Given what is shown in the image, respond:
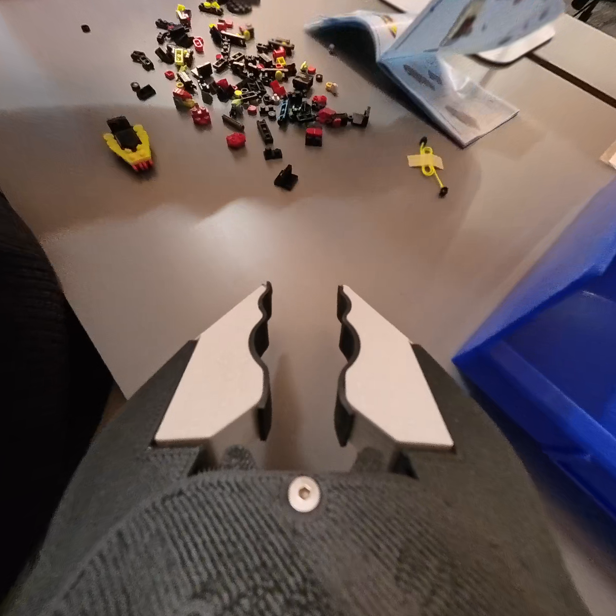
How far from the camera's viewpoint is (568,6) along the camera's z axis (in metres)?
1.67

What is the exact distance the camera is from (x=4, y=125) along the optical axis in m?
0.23

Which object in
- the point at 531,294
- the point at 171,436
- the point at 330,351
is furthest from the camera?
the point at 330,351

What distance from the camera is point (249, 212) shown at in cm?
21.7

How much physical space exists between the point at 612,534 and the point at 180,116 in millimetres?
438

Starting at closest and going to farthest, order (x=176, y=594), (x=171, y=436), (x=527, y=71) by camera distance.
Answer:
1. (x=176, y=594)
2. (x=171, y=436)
3. (x=527, y=71)

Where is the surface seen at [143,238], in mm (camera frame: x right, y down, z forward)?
(-124, -52, 199)

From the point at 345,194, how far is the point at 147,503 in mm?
238

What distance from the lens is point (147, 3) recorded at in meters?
0.33

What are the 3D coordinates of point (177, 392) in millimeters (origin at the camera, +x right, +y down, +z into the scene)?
(-36, 23, 74)

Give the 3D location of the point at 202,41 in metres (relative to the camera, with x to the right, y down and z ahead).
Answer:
(-0.120, -0.303, 0.304)

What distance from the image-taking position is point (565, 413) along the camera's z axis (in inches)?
4.77

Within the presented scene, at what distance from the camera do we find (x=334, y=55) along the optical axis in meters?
0.32

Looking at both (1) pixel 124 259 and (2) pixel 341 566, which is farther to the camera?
(1) pixel 124 259

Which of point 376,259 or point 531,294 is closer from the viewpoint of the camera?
point 531,294

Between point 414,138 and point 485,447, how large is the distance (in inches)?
11.80

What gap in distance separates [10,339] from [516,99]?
50.8 centimetres

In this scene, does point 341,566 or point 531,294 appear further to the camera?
point 531,294

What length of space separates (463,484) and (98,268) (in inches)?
9.12

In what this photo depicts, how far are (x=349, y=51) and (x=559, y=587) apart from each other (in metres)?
0.45

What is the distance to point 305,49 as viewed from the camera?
319 mm

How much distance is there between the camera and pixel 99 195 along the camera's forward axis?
0.21 m

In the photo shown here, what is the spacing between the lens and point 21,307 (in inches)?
5.91
